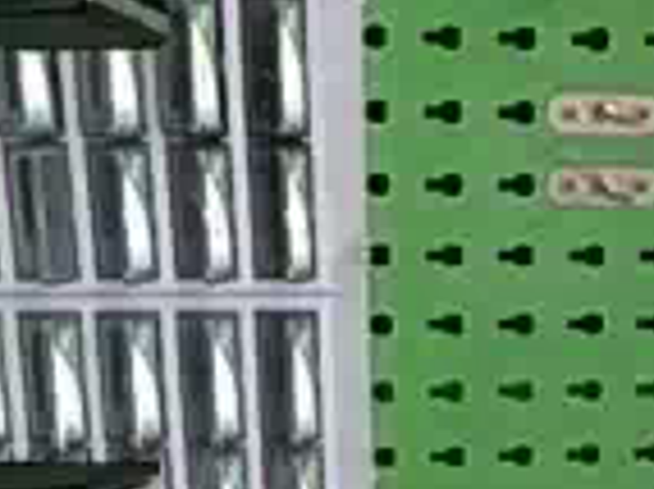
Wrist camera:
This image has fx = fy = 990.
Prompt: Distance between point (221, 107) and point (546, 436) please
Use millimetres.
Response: My estimate is 356 millimetres.

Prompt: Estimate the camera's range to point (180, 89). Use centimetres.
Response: About 57.3 centimetres from the camera.

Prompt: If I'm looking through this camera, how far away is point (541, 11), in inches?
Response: Somewhere near 26.8 inches.

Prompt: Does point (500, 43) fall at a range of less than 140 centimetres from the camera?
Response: Yes.

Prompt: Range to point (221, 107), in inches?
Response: Somewhere near 22.3 inches.

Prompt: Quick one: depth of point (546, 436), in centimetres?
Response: Roughly 73.9 centimetres from the viewpoint.

